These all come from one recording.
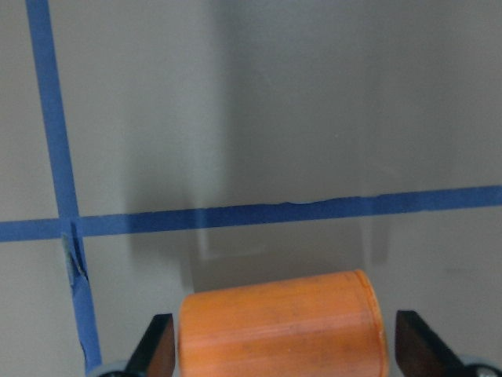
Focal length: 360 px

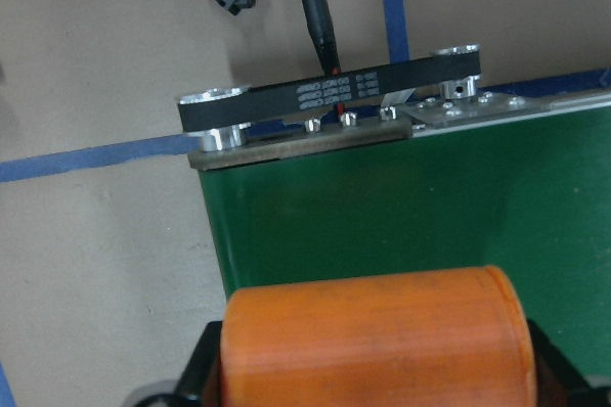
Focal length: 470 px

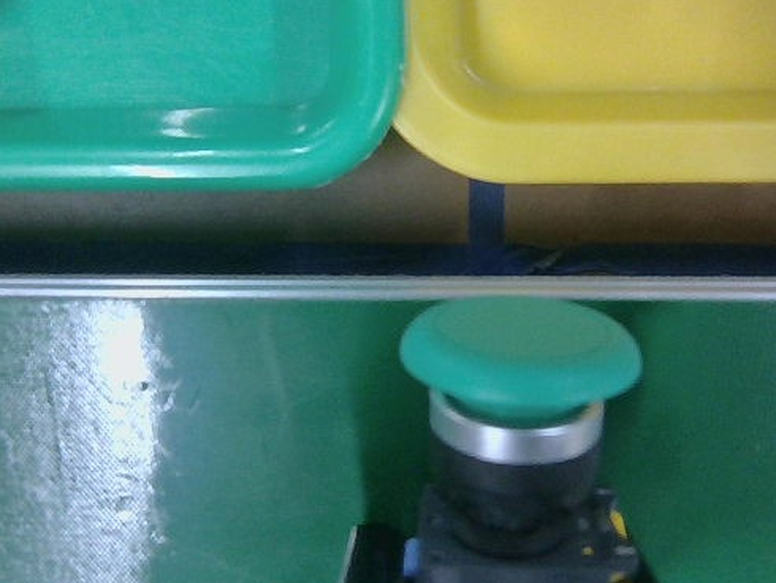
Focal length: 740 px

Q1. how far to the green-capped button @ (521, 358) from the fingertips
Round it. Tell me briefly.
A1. Distance from the fingertips to the green-capped button @ (521, 358): 6 cm.

